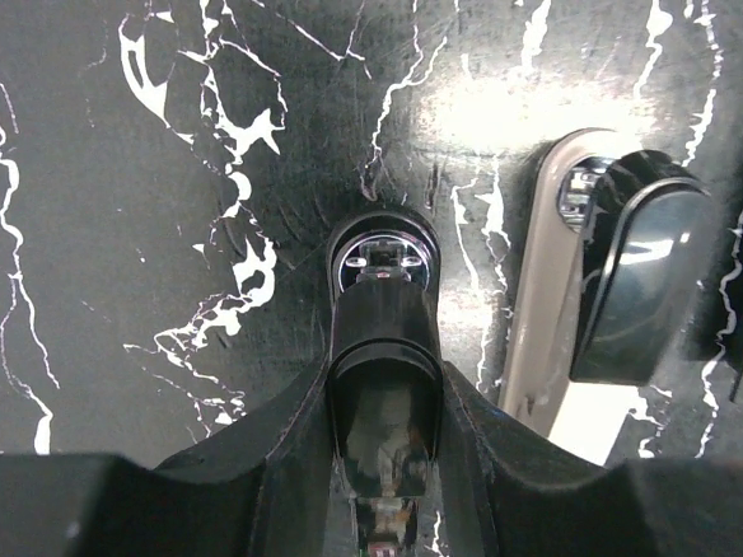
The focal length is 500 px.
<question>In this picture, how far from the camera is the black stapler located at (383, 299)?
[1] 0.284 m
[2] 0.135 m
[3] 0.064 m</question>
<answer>[2] 0.135 m</answer>
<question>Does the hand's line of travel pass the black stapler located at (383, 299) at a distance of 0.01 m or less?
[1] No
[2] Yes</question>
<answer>[1] No</answer>
